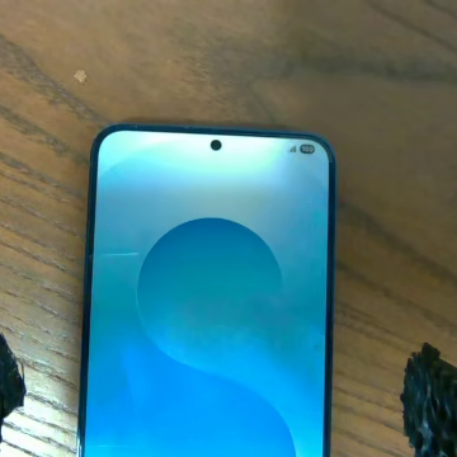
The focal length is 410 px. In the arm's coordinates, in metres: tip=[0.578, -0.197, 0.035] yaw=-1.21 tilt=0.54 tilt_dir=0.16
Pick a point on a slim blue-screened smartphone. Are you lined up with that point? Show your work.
Slim blue-screened smartphone: pixel (206, 342)
Going straight down, the gripper lands at: (195, 347)
Error right in the picture ≈ 0.003 m
Error up in the picture ≈ 0.002 m
Picture right, in the arm's axes = (cos(yaw), sin(yaw)) = (cos(-1.21), sin(-1.21)) = (0.353, -0.936)
Picture up, in the arm's axes = (-sin(yaw), cos(yaw)) = (0.936, 0.353)
Move = error right × picture right + error up × picture up = 0.003 × (0.353, -0.936) + 0.002 × (0.936, 0.353) = (0.003, -0.002) m
Goal = tip + move = (0.578, -0.197) + (0.003, -0.002) = (0.581, -0.199) m
Distance to move = √(0.003² + (-0.002)²) = 0.004 m
Lined up (within 0.02 m)? 0.004 < 0.02, so yes
